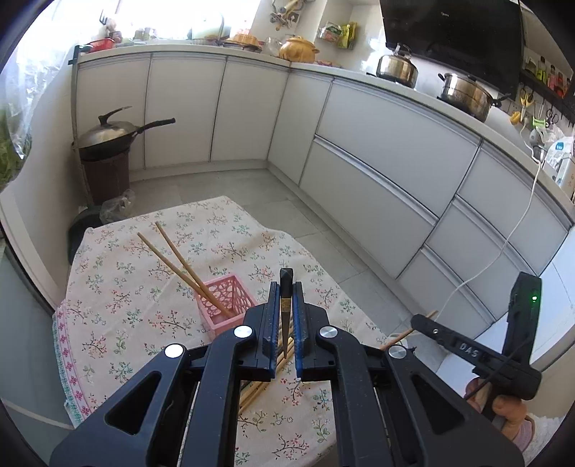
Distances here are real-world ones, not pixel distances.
how far the spot at pixel (325, 181) from the spot at pixel (261, 277)
Answer in a sentence. They're about 735mm apart.
Range to the spot at pixel (261, 277)? Tell me briefly. Somewhere near 468mm.
What's nearer the camera in this picture, the spot at pixel (325, 181) or the spot at pixel (164, 297)? Tell me briefly. The spot at pixel (164, 297).
Assess if the spot at pixel (295, 246) is at a larger distance from the camera than the spot at pixel (411, 156). Write 1 for yes and 0 for no. 0
What's the 3D distance the spot at pixel (110, 185) to the spot at pixel (161, 100)? Tell me briefly. Just about 490mm.
How much distance separates the camera from the spot at pixel (161, 100)? Answer in a sentence. It's about 824mm away.
Tell me how far into the scene the spot at pixel (110, 185) sits, measured from the camera. Tell me briefly. About 723mm.
